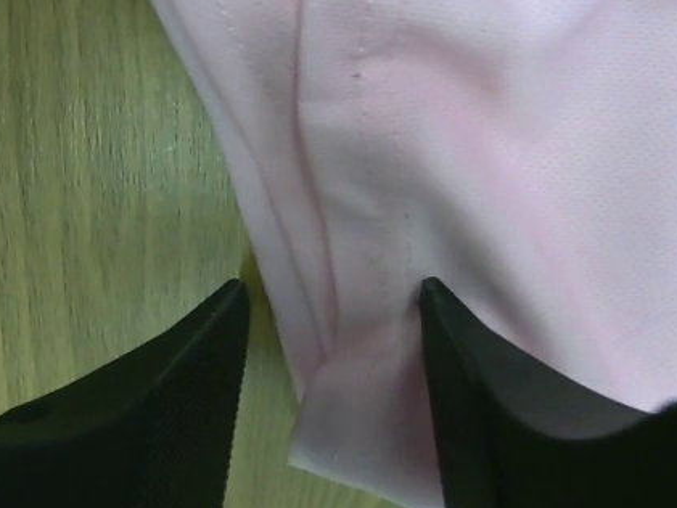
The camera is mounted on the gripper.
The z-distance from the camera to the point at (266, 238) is 14 centimeters.
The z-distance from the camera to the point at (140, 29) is 13 centimeters.
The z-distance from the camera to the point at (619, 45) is 12 centimeters.
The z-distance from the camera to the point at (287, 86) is 13 centimeters.
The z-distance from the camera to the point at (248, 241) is 15 centimeters.
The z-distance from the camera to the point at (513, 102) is 13 centimeters.
